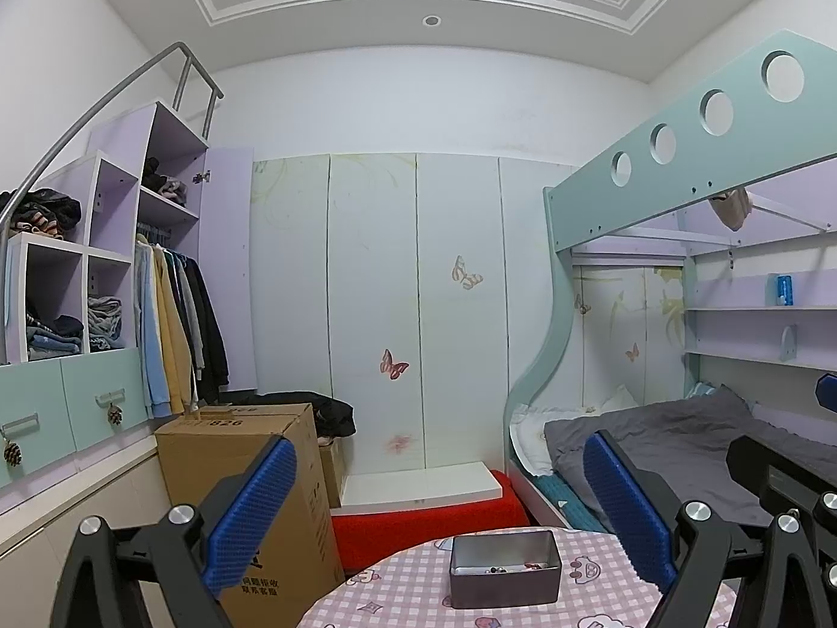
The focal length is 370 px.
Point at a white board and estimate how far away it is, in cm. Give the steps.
Location: (459, 199)
Opposite edges: (421, 312), (506, 310)
Span in pixels = sqrt((506 - 421)^2 + (312 - 310)^2) = 85 px
Actual span ≈ 37.7 cm
Depth = focal length * actual span / span in pixels = 370 * 37.7 / 85 = 164.1 cm
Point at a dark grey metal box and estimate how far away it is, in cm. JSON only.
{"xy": [493, 557], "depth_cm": 46.8}
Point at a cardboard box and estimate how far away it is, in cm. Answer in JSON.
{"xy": [333, 454], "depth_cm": 125.7}
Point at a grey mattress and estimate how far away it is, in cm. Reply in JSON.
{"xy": [679, 441], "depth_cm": 120.4}
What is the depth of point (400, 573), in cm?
46.8
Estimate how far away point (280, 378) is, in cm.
150.1
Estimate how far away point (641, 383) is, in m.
1.742
